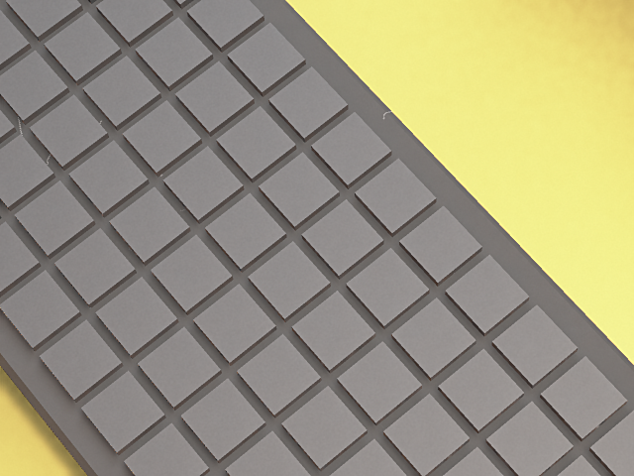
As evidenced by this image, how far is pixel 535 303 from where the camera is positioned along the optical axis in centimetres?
46.9

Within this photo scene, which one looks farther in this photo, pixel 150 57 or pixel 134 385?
pixel 150 57

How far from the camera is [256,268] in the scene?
47.7 centimetres

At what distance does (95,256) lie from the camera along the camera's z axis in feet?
1.568

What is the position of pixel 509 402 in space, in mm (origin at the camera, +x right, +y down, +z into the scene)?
(51, 43, 456)

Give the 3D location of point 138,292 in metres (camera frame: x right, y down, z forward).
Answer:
(-0.049, 0.015, 0.473)

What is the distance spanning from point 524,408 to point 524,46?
0.384ft

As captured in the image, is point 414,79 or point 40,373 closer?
point 40,373

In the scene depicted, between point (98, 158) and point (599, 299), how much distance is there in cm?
14.6

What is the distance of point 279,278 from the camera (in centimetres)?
47.3

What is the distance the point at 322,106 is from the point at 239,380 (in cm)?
8.2

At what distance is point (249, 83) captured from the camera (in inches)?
19.63

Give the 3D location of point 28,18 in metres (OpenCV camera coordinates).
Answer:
(-0.084, -0.064, 0.507)

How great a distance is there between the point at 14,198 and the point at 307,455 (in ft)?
0.364

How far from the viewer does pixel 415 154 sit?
0.487 metres

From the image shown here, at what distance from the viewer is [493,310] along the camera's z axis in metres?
0.466

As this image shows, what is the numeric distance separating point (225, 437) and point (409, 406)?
49 millimetres

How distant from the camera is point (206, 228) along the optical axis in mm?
479

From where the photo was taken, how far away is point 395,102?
0.509 metres

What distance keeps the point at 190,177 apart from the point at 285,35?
0.053m

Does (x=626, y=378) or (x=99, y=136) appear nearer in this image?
(x=626, y=378)
